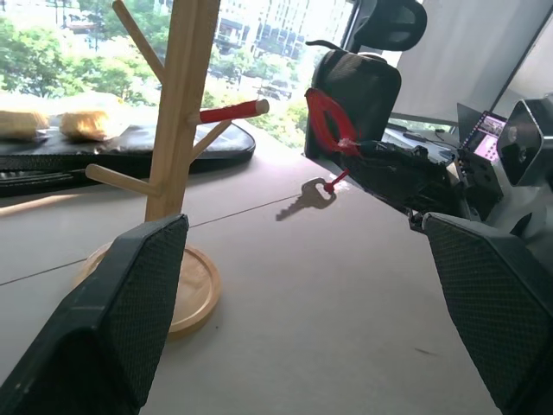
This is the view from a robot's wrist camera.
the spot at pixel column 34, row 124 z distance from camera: 47.5 centimeters
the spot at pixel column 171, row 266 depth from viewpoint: 8.8 centimeters
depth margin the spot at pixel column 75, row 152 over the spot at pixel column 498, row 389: 36.9 centimeters
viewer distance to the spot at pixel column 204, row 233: 41.7 centimeters
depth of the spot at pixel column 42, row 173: 41.3 centimeters
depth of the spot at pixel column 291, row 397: 26.1 centimeters
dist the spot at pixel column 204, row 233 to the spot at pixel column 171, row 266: 33.5 centimeters
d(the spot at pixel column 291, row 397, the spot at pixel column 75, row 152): 39.3 centimeters
